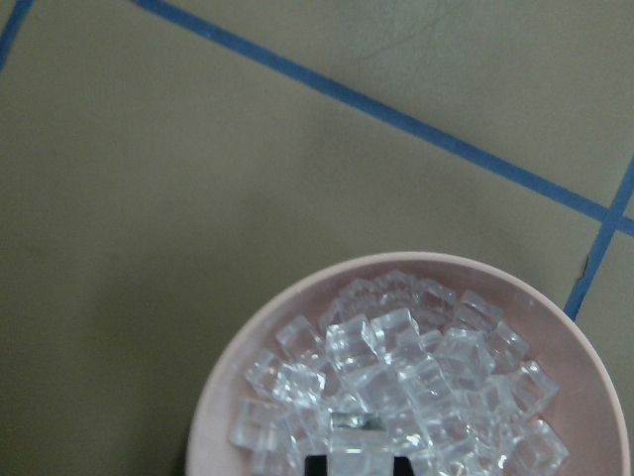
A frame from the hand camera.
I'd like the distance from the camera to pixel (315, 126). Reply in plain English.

The camera's distance to pixel (315, 126) comes out to 29.8 cm.

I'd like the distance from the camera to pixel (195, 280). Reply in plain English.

The camera's distance to pixel (195, 280) comes out to 29.8 cm.

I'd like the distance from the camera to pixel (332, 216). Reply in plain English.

The camera's distance to pixel (332, 216) comes out to 30.0 cm.

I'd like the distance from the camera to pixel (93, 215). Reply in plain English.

The camera's distance to pixel (93, 215) comes out to 29.5 cm.

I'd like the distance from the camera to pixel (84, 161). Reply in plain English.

The camera's distance to pixel (84, 161) comes out to 29.4 cm.

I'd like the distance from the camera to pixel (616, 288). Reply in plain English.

The camera's distance to pixel (616, 288) comes out to 30.6 cm.

